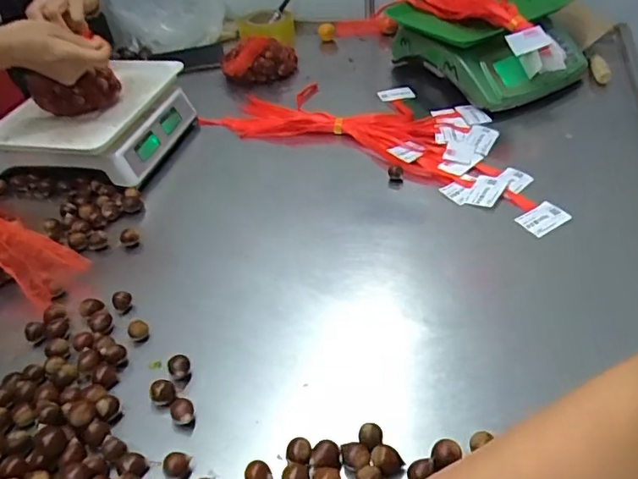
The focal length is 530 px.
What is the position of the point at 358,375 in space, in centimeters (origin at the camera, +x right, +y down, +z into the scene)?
(3.8, 13.1, 50.8)

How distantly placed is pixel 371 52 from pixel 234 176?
41.7 cm

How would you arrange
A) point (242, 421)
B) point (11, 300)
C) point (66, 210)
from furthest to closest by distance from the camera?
point (66, 210)
point (11, 300)
point (242, 421)

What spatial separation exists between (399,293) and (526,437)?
266mm

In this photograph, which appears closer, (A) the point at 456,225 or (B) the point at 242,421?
(B) the point at 242,421

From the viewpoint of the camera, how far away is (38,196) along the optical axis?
77.7 cm

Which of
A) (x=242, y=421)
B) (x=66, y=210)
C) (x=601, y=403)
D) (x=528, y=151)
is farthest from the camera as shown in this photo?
(x=528, y=151)

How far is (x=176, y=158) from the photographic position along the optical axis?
81.4 centimetres

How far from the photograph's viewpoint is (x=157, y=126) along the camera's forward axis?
0.787 m

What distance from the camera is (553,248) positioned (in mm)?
634

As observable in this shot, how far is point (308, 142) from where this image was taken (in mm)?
838

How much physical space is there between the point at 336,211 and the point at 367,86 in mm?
436

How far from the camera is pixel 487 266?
0.616 m

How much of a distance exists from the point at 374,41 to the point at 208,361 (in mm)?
788

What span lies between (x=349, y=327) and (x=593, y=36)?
0.757 meters

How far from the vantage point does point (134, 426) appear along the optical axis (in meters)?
0.489

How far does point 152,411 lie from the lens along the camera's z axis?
0.498 meters

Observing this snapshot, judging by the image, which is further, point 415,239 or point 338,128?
point 338,128

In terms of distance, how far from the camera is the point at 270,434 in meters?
0.469

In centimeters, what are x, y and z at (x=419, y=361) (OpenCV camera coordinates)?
(9.8, 12.0, 51.8)

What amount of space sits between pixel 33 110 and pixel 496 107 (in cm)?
69.7

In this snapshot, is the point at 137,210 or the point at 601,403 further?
the point at 137,210

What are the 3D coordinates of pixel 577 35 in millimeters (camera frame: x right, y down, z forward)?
(451, -355, 920)
